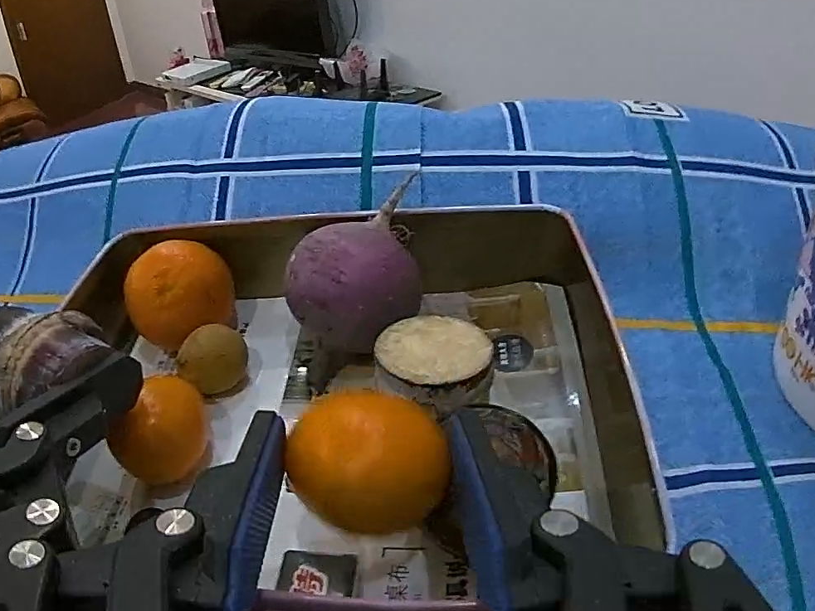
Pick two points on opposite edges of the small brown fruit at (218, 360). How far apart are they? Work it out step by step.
Physical span ≈ 2.9 cm
Endpoints: (188, 336), (246, 383)
Span in the image = √((246 − 188)² + (383 − 336)²) = 75 px
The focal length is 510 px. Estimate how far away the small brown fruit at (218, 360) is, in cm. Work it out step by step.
Depth = focal length × physical span / span in the image = 510 × 2.9 / 75 = 19.7 cm
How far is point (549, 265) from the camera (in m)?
0.20
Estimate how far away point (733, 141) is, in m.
0.20
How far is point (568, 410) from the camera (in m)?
0.17
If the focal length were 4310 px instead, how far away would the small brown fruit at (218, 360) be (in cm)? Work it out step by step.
Depth = focal length × physical span / span in the image = 4310 × 2.9 / 75 = 166.7 cm
